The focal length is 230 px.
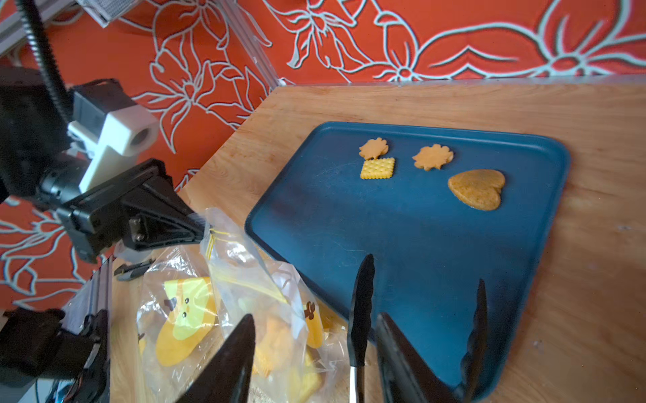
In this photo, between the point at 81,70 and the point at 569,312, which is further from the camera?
the point at 81,70

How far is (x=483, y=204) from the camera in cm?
23.7

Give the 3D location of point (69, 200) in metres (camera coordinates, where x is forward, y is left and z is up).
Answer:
(0.189, 0.206, -0.004)

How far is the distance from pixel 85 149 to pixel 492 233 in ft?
1.259

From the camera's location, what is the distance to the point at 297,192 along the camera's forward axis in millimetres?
413

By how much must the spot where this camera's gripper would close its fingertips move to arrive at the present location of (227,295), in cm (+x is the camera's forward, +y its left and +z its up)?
(10.6, 7.9, -3.1)

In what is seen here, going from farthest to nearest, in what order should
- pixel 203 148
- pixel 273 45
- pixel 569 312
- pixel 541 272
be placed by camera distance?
pixel 203 148 → pixel 273 45 → pixel 541 272 → pixel 569 312

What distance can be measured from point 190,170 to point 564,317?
0.832 metres

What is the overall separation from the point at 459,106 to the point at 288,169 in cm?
31.0

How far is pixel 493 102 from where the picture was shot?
32.1 centimetres

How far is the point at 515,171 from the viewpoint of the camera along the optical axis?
251 mm

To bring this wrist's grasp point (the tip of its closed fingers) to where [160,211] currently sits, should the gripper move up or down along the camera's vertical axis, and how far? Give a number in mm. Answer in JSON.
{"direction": "up", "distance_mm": 37}

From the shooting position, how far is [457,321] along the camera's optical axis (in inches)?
8.01

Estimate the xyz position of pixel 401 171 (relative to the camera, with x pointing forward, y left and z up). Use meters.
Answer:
(0.325, -0.124, 0.034)

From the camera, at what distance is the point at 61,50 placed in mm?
501

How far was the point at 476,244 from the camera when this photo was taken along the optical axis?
22.9 cm

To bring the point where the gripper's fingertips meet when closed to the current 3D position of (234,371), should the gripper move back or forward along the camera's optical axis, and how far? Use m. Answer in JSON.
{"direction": "back", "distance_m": 0.023}

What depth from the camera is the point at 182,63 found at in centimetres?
64.9

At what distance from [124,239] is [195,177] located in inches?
19.75

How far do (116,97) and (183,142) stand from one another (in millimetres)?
593

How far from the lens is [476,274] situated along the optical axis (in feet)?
0.710

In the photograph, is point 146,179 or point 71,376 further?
point 71,376

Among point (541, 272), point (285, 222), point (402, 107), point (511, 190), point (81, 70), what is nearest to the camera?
point (541, 272)

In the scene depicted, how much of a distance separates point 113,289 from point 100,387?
0.754ft

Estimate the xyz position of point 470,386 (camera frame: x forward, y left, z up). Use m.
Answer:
(0.159, -0.109, -0.125)

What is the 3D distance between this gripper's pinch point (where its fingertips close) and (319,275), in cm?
20.7
